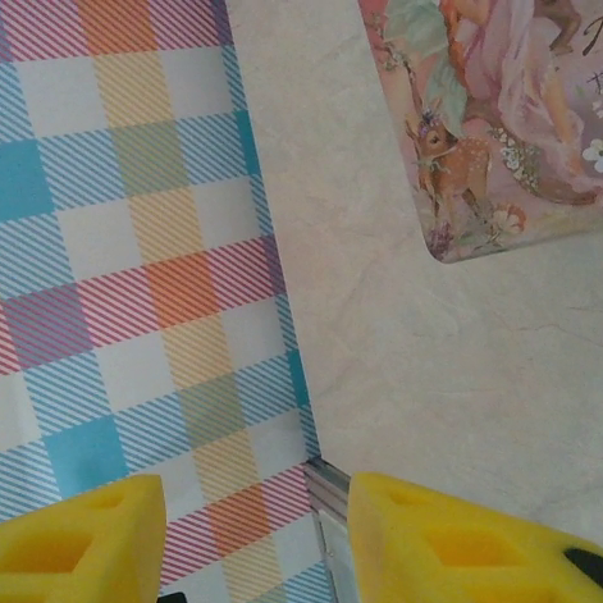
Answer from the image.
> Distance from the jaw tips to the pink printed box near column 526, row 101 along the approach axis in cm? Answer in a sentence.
The along-axis distance from the fingertips to the pink printed box works out to 17.2 cm.
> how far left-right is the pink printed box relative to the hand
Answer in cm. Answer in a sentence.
I need to move sideways to line up with the pink printed box, and the move is 12.2 cm right.
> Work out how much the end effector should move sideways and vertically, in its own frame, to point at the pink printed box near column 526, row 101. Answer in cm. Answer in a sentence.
In the gripper's own frame, pointing the fingers straight at the pink printed box near column 526, row 101 calls for a shift of 12.2 cm right and 5.7 cm up.
